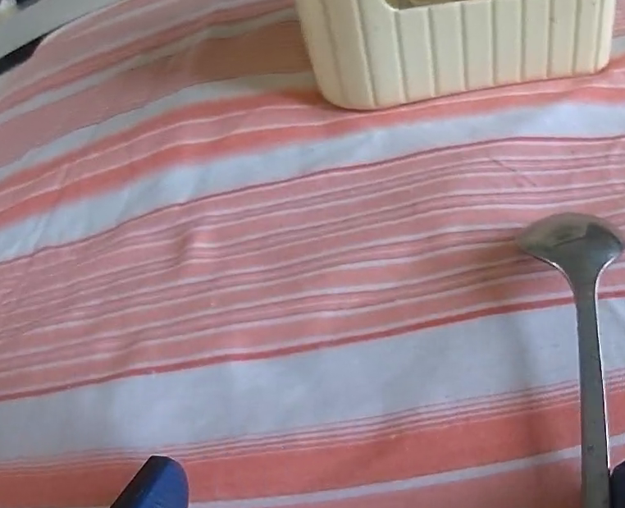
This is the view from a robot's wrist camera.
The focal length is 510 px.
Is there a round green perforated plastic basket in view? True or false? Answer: false
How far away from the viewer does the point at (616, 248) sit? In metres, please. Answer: 0.143 m
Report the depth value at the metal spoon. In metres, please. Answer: 0.108 m
